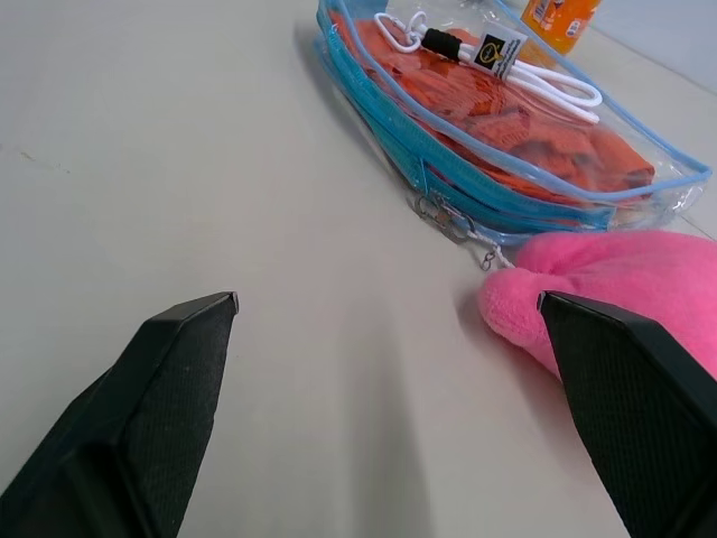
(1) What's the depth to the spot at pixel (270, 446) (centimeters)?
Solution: 12.7 cm.
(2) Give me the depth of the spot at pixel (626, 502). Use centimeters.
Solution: 7.0 cm.
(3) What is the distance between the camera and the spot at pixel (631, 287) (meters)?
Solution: It's roughly 0.152 m from the lens.
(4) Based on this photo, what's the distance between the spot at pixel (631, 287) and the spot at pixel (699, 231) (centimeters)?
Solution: 20.9 cm
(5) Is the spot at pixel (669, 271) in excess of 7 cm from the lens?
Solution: Yes
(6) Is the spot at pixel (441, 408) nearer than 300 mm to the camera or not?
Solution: Yes
